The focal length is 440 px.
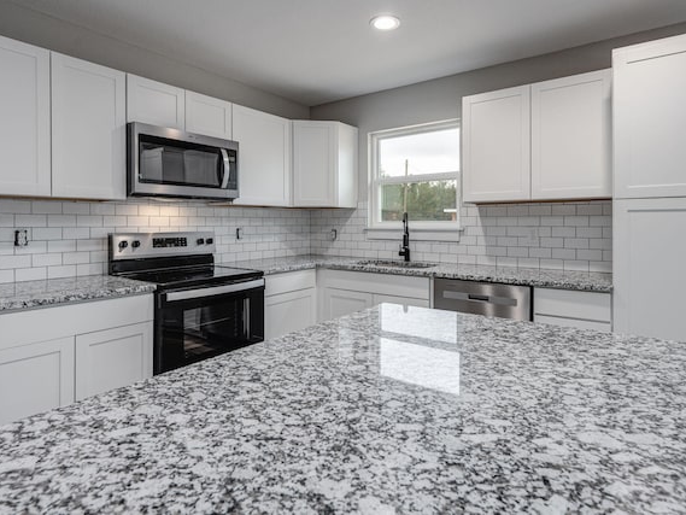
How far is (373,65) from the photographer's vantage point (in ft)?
11.0

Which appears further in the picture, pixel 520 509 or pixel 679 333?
pixel 679 333

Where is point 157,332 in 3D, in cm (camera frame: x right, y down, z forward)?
(-103, 41, 240)

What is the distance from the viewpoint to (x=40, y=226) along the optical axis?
2523mm

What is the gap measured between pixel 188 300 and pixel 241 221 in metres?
1.40

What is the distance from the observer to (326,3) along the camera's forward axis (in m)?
2.40

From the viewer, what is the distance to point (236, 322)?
2874 mm

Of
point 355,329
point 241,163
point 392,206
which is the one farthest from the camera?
point 392,206

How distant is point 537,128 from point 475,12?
0.84m

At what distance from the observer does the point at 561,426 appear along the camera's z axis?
68 centimetres

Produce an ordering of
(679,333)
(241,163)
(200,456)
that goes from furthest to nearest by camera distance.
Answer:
(241,163)
(679,333)
(200,456)

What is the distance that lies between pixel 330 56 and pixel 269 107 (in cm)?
104

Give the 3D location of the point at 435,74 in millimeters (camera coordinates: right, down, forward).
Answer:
(750, -1482, 3533)

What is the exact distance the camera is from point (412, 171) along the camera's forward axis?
3.92 metres

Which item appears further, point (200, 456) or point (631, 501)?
point (200, 456)

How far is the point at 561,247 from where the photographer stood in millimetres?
3134

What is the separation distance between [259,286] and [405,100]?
2108 mm

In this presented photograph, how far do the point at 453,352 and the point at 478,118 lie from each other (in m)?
2.50

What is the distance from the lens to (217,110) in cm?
314

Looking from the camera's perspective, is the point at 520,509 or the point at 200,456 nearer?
the point at 520,509

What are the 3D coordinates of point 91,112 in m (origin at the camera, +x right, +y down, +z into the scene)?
(-1.41, -0.81, 2.43)

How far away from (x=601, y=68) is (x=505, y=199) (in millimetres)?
1054

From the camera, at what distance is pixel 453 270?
10.1 ft
